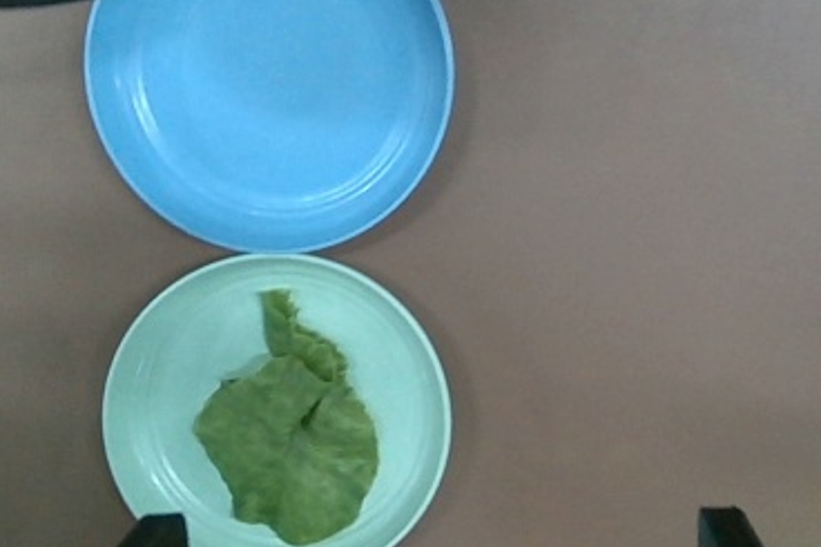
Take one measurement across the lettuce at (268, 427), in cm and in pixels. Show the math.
Real size ≈ 9.3 cm
Endpoints: (209, 457), (351, 388)
Size in pixels = √((351 - 209)² + (457 - 388)²) = 158 px
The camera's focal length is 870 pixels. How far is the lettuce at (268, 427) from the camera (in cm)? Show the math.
Distance from the camera = focal length · real size / size in pixels = 870 · 9.3 / 158 = 51.2 cm
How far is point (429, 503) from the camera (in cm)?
52.5
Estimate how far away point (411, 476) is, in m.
0.509
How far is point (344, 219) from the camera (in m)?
0.480
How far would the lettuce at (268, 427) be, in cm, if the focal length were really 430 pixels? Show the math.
Distance from the camera = focal length · real size / size in pixels = 430 · 9.3 / 158 = 25.3 cm
